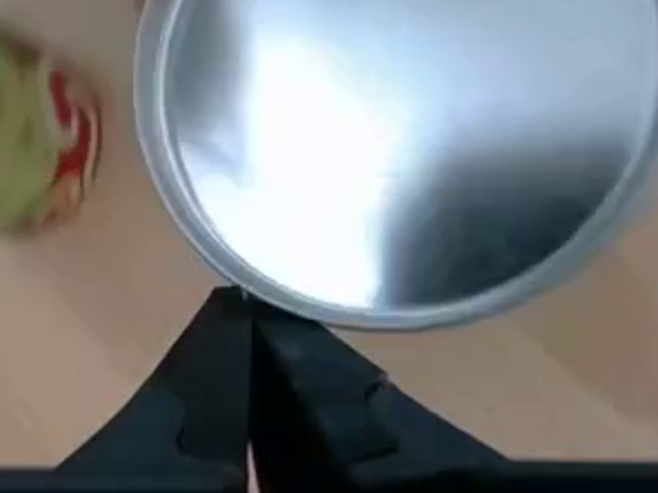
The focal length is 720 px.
From the camera, the point at (632,365) is more distant than the point at (241,141) by 8.5in.
From the camera, the point at (519,343) is more distant than the point at (314,49) by 8.9in.
From the camera, the point at (605,343) is more distant than the point at (194,194) by 8.6in.
In camera coordinates, the point at (621,409) has a depth of 12.6in.
